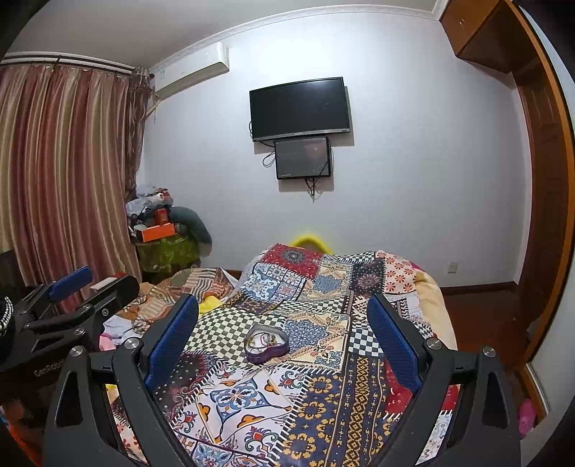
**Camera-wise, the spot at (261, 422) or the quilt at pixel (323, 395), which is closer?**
The spot at (261, 422)

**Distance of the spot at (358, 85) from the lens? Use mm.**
1280 millimetres

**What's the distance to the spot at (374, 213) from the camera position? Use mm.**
1512 millimetres

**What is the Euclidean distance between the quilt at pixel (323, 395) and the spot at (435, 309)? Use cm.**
52.5 centimetres

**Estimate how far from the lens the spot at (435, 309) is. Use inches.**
22.8 inches

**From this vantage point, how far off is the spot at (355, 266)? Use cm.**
92.1 centimetres

